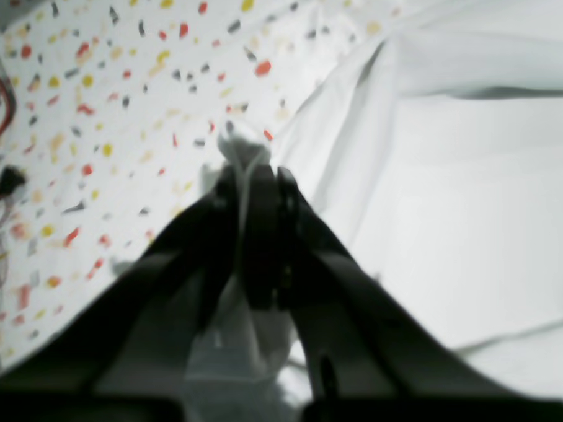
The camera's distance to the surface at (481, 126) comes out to 23 cm.
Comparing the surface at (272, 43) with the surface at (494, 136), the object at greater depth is the surface at (272, 43).
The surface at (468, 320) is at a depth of 21 cm.
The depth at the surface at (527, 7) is 23 cm.
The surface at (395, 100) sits 23 cm from the camera.
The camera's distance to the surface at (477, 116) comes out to 23 cm.
